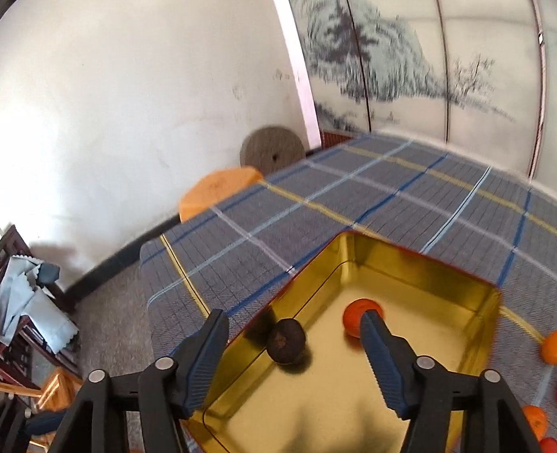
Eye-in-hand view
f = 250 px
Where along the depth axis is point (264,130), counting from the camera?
157.8 cm.
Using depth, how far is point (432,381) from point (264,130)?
168.0 cm.
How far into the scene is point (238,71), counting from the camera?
139.2 cm.
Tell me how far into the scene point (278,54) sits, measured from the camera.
144.2 cm.
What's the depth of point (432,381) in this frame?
5.5 cm.
